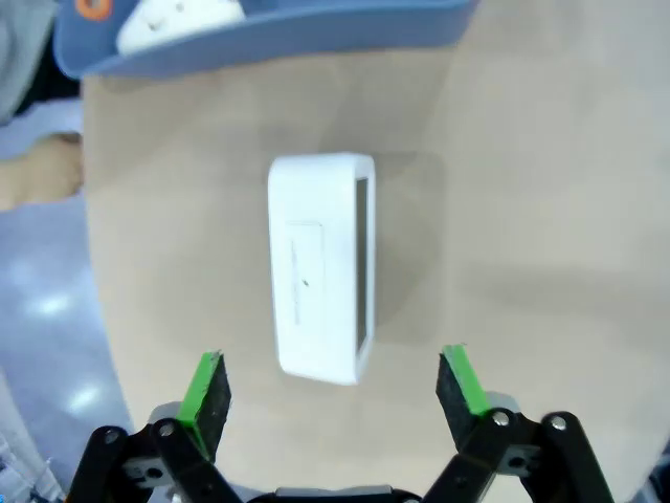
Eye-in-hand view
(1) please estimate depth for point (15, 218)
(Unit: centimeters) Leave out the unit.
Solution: 150.3
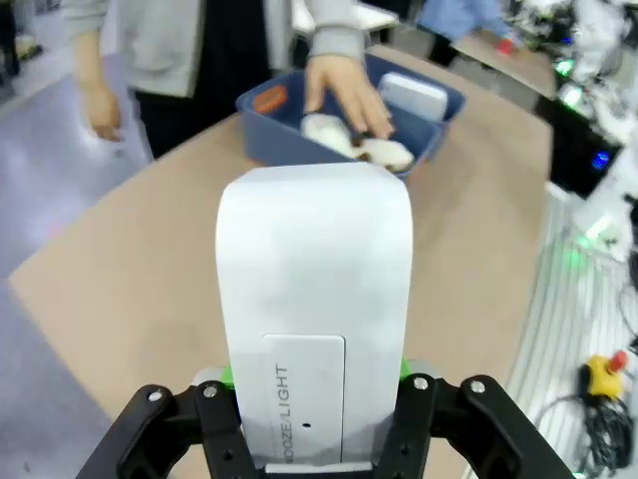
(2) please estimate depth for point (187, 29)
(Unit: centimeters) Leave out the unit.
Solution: 58.5
